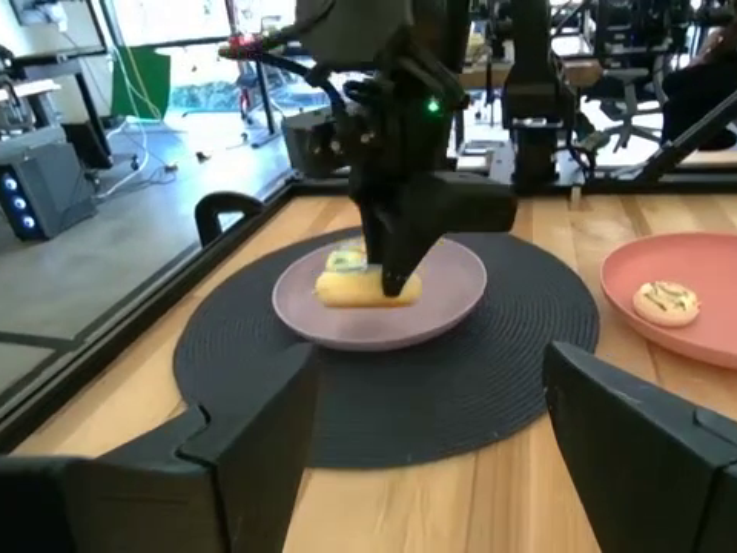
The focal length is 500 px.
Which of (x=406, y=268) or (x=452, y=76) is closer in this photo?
(x=452, y=76)

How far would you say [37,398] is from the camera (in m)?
0.400

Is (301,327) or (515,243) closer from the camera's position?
(301,327)

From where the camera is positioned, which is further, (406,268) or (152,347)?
(152,347)

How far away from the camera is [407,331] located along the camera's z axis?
0.425 m

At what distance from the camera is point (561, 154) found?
735 millimetres

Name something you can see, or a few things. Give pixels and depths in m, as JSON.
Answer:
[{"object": "donut", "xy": [667, 303], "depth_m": 0.387}]

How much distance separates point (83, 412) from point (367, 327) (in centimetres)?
23.6

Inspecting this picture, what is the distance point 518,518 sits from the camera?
10.86 inches

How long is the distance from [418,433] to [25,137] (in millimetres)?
4192

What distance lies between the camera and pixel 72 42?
4.391 metres

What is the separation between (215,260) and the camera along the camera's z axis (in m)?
0.607

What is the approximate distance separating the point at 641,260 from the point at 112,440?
1.556ft

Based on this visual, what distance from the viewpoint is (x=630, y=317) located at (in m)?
0.380

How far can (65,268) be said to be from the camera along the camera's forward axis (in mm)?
2998

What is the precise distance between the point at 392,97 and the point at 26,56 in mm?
4780

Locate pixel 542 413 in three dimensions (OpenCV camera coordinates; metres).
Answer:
(0.121, 0.095, 0.338)

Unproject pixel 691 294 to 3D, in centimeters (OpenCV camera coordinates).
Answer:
(26.6, 1.5, 39.5)
